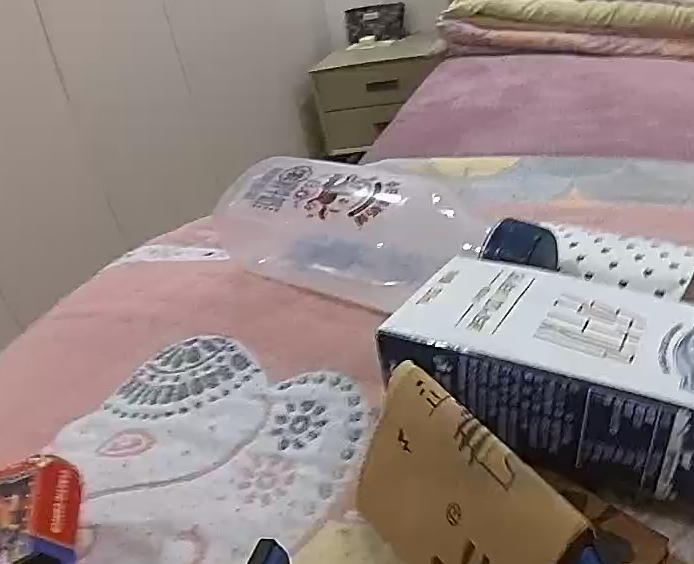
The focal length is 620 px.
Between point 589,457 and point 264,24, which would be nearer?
point 589,457

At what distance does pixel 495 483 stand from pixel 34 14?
1.255m

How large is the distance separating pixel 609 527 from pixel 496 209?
0.667ft

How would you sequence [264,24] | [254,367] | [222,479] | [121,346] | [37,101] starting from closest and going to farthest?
[222,479] → [254,367] → [121,346] → [37,101] → [264,24]

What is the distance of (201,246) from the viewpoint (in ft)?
1.185

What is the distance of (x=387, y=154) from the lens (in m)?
0.933

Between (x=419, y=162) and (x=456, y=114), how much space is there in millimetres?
691

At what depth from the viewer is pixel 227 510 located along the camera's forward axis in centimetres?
20.1

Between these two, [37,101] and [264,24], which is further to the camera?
[264,24]

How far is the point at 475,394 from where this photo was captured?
16.7 cm

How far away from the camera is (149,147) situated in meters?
1.378

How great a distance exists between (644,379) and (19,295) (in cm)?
113.8

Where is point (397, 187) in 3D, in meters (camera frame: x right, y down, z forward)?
(0.020, -0.039, 0.252)

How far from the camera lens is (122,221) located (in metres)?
1.302

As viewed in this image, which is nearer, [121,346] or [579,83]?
[121,346]

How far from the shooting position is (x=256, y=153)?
5.938ft

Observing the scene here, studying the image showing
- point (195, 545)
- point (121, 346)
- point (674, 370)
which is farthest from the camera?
point (121, 346)

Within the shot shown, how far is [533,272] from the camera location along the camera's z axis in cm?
19.7

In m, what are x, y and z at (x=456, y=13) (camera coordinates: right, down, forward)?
(0.232, -0.646, 1.351)

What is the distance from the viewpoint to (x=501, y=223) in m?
0.222

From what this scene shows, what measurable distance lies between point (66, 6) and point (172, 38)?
35.9 centimetres

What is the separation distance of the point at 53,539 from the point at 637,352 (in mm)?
179

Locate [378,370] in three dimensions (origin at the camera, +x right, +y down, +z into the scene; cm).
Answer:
(1.2, 3.4, 23.7)
